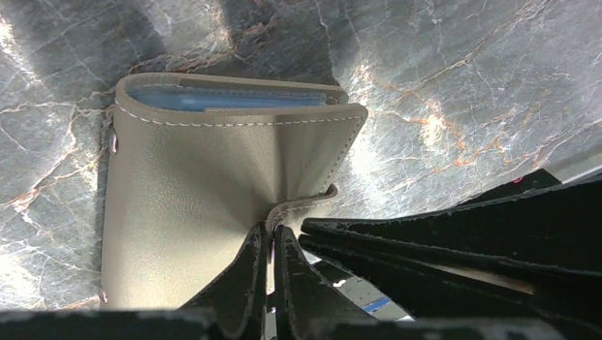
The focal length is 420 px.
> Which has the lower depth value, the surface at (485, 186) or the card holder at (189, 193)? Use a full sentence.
The nearer to the camera, of the surface at (485, 186) and the card holder at (189, 193), is the card holder at (189, 193).
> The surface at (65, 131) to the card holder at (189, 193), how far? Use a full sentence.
The straight-line distance between the surface at (65, 131) and the card holder at (189, 193) is 0.037 m.
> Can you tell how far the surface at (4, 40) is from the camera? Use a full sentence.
The distance from the camera to the surface at (4, 40) is 0.088 m.
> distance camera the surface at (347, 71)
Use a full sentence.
Looking through the camera, the surface at (347, 71) is about 0.139 m away.
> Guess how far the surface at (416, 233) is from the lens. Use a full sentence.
In camera coordinates, the surface at (416, 233) has a depth of 0.112 m.
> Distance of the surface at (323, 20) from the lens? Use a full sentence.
The z-distance from the camera to the surface at (323, 20) is 0.121 m.
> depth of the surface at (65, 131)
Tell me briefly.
The surface at (65, 131) sits 0.109 m from the camera.
